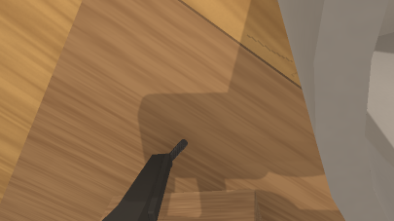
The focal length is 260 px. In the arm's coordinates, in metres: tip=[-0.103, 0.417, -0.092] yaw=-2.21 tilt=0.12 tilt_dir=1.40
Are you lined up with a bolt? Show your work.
Bolt: pixel (178, 149)
Where the gripper would land: (264, 147)
Gap right in the image ~ -0.041 m
Gap up in the image ~ 0.000 m
Image right, in the arm's axes = (cos(yaw), sin(yaw)) = (cos(-2.21), sin(-2.21)) = (-0.597, -0.803)
Image up, in the arm's axes = (-sin(yaw), cos(yaw)) = (0.803, -0.597)
Move = gap right * image right + gap up * image up = -0.041 * (-0.597, -0.803) + 0.000 * (0.803, -0.597) = (0.024, 0.033) m
New position = tip + move = (-0.103, 0.417) + (0.024, 0.033) = (-0.079, 0.450) m
Distance to move = sqrt(0.024**2 + 0.033**2) = 0.041 m
Lined up (within 0.02 m)? 0.041 >= 0.02, so no
